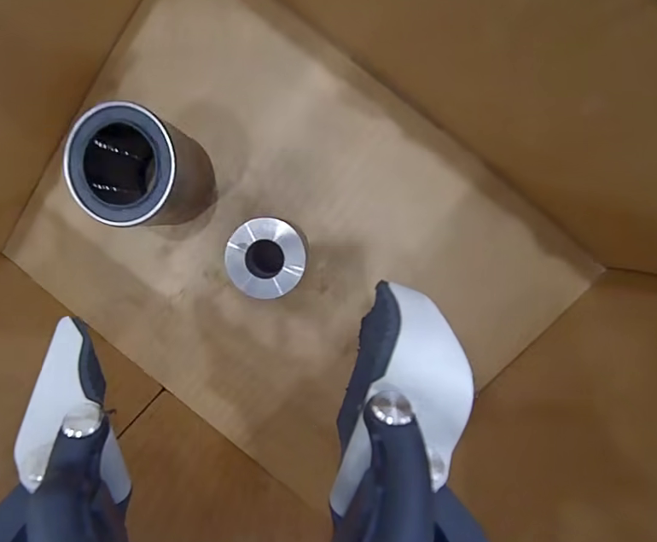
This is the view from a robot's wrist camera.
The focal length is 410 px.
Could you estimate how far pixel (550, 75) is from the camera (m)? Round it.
0.13 m

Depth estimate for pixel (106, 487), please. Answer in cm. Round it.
7 cm

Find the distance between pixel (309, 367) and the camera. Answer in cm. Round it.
24 cm

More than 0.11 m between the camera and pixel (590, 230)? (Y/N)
Y

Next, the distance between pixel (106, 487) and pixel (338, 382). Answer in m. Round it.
0.18 m

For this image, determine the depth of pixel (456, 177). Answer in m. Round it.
0.23 m

